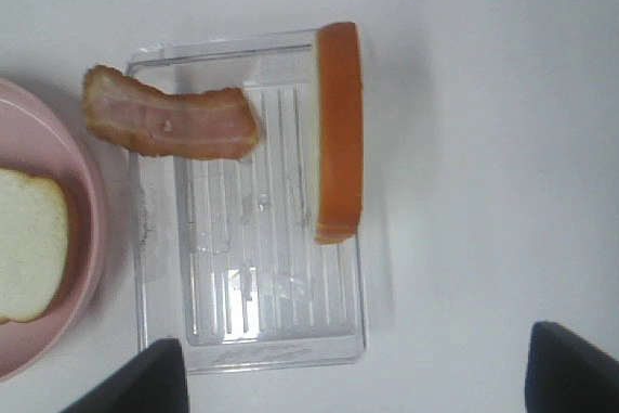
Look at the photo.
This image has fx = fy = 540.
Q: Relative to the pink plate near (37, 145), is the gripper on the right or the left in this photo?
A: Right
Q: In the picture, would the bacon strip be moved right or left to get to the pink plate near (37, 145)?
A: Left
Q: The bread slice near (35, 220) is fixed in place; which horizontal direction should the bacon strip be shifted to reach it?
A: Left
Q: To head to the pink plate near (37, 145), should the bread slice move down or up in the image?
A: Up
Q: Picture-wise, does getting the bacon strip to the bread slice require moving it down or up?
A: Down
